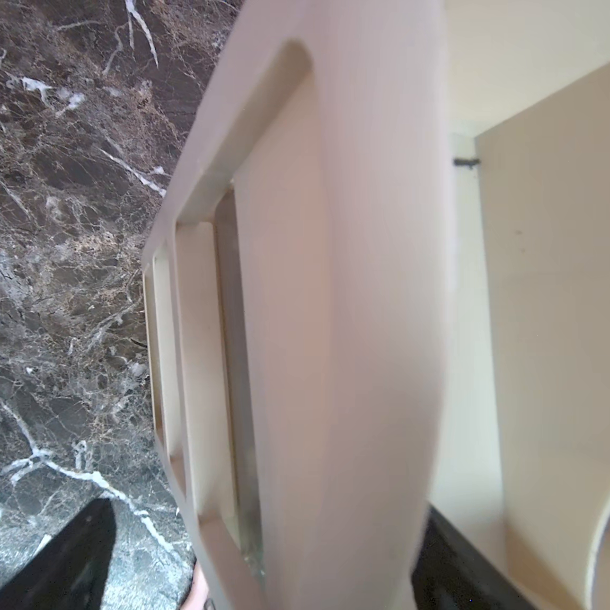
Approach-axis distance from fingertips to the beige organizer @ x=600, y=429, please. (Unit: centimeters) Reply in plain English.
Looks like 0.8 centimetres.
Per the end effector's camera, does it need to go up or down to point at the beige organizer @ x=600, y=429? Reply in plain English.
Looks like up.
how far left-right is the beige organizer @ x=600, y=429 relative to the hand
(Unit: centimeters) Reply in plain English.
Roughly 9.0 centimetres to the right for the beige organizer @ x=600, y=429.
